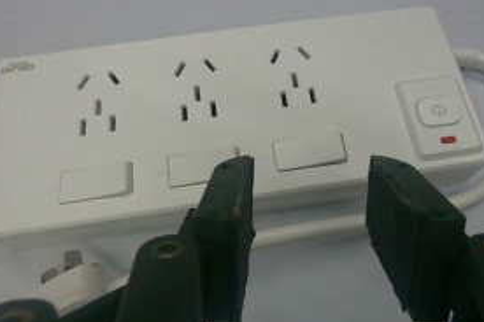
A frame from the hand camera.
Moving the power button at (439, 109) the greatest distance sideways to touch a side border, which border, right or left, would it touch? left
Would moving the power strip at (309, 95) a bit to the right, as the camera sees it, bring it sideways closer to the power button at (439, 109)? yes
